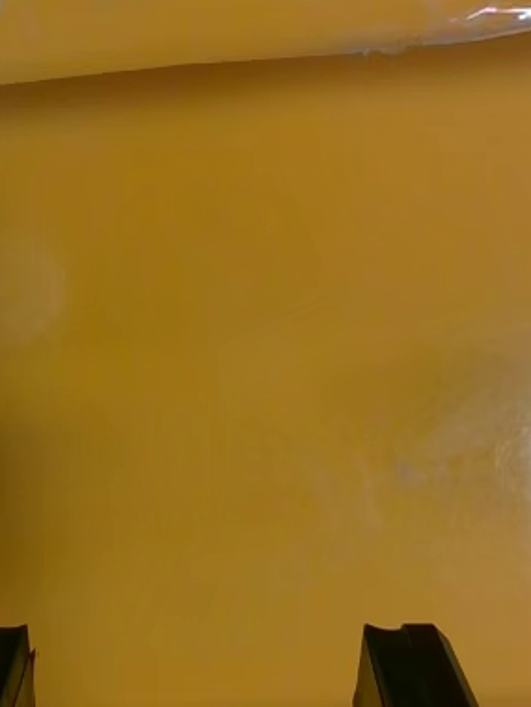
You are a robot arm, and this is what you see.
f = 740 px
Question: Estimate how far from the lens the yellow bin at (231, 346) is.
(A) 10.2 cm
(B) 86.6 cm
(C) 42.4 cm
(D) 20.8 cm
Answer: D

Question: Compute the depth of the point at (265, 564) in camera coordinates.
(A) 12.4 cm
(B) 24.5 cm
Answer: B

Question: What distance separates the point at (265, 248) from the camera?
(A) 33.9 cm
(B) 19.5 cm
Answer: B

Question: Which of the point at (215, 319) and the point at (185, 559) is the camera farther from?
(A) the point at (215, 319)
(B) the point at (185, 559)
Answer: B

